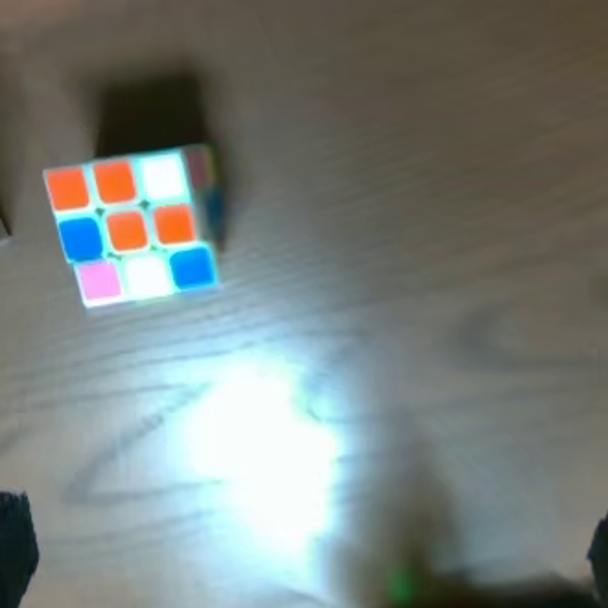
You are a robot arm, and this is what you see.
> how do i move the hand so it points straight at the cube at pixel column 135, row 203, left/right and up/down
67 mm to the left, then 20 mm up
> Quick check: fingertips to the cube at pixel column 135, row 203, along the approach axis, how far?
157 mm
